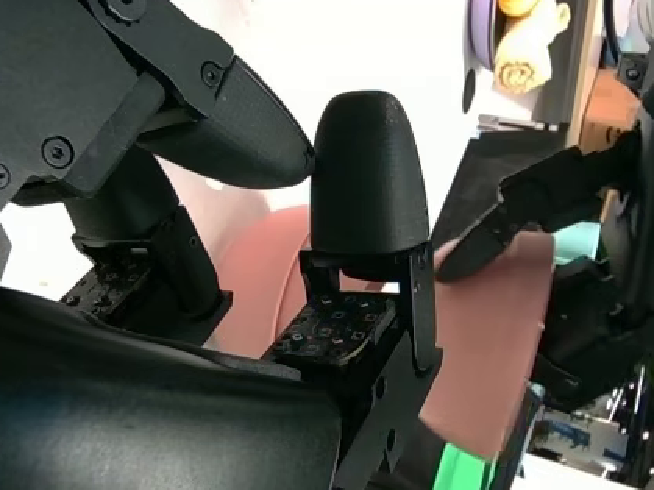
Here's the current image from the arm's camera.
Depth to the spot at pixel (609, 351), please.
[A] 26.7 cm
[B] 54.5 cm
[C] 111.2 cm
A
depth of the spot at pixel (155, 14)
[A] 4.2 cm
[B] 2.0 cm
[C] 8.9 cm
C
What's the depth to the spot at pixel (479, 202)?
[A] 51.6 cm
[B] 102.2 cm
B
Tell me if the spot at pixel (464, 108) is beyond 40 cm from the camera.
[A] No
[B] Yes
B
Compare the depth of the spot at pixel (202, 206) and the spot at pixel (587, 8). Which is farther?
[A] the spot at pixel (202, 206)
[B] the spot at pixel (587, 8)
B
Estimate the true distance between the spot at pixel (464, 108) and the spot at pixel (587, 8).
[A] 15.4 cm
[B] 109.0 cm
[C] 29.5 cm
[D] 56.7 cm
B
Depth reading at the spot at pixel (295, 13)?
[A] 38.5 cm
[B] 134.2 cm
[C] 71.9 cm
A
